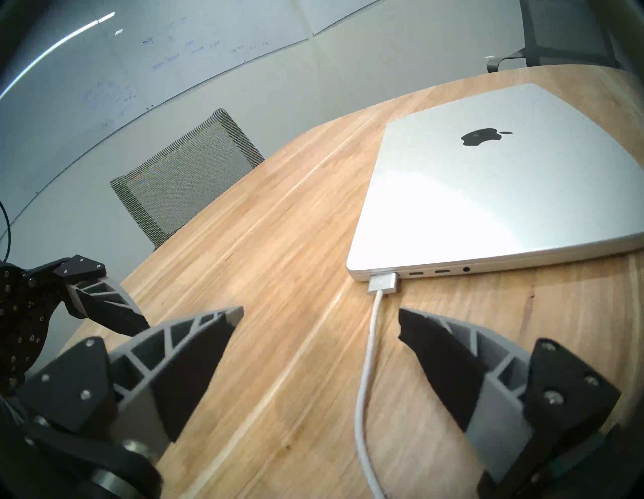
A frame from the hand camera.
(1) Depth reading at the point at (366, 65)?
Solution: about 206.0 cm
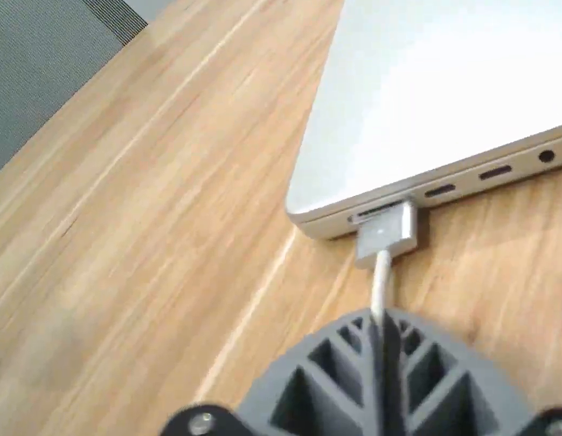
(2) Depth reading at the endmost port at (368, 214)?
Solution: about 13.7 cm
